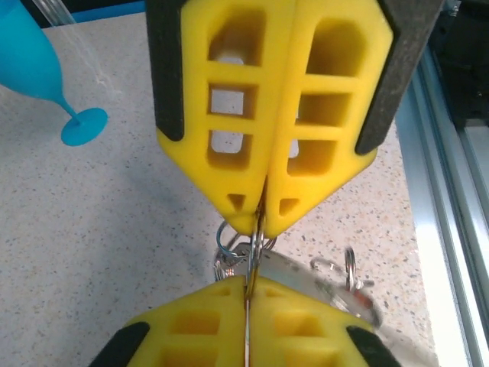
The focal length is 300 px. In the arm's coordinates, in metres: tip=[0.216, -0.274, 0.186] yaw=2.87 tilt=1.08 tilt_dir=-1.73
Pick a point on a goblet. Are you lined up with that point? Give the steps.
Goblet: at (30, 61)
Going straight down, the gripper lands at: (295, 348)
Gap right in the image ≈ -0.257 m
Gap up in the image ≈ 0.269 m
Image right, in the arm's axes = (cos(yaw), sin(yaw)) = (cos(2.87), sin(2.87)) = (-0.963, 0.268)
Image up, in the arm's axes = (-sin(yaw), cos(yaw)) = (-0.268, -0.963)
Move = gap right * image right + gap up * image up = -0.257 * (-0.963, 0.268) + 0.269 * (-0.268, -0.963) = (0.175, -0.328) m
Target = tip + move = (0.216, -0.274) + (0.175, -0.328) = (0.391, -0.602) m
Distance to move = sqrt(0.175^2 + (-0.328)^2) = 0.372 m
Lined up (within 0.02 m)? 0.372 >= 0.02, so no
